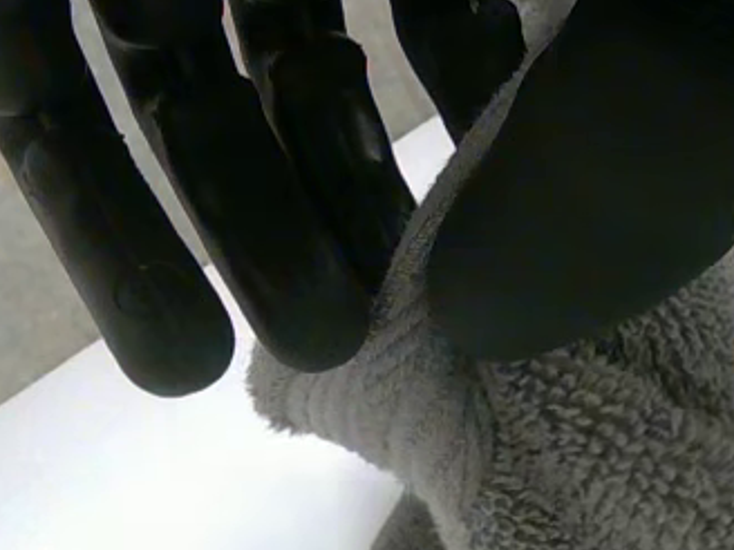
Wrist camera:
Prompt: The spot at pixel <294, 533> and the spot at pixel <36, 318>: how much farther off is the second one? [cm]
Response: 31.5 cm

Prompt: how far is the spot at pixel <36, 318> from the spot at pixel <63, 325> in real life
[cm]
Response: 2.0 cm

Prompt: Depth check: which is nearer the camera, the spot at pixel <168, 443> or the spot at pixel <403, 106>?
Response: the spot at pixel <168, 443>

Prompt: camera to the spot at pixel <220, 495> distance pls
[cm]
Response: 43.1 cm

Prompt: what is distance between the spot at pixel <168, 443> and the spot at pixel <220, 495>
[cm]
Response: 8.4 cm

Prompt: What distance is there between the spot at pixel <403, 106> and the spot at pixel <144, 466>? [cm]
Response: 37.8 cm

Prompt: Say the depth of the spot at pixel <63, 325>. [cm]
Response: 70.0 cm

